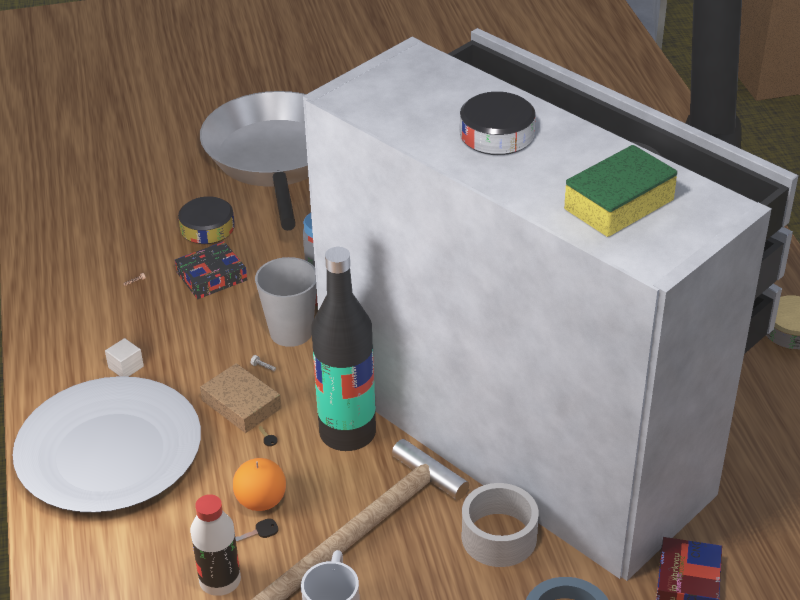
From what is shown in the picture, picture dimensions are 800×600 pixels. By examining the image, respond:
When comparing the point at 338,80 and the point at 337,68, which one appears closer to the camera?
the point at 338,80

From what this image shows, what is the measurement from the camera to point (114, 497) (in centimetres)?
182.6

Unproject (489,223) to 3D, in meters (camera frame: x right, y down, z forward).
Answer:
(0.098, -0.083, 1.571)

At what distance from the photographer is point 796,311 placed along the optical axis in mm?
2036

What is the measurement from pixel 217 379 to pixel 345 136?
44.7 centimetres

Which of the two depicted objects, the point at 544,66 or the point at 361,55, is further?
the point at 361,55

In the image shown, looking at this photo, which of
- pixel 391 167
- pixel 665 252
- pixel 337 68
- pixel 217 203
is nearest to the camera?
pixel 665 252

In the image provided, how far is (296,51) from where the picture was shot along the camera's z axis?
2663 millimetres

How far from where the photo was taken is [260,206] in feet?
7.556

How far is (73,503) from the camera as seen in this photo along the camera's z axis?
71.16 inches

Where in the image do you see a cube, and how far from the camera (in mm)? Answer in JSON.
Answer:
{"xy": [124, 358], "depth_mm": 1986}

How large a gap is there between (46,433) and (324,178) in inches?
20.47

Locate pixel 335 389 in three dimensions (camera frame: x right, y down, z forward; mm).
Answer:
(-81, 113, 1822)

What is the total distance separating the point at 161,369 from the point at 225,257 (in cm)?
22.8

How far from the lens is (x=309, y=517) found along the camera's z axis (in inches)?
71.19

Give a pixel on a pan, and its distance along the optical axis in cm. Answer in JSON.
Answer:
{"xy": [261, 143], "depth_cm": 243.1}

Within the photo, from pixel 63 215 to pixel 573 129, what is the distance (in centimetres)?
97.8

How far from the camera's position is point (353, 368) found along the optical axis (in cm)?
180.0

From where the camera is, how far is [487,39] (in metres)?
1.844
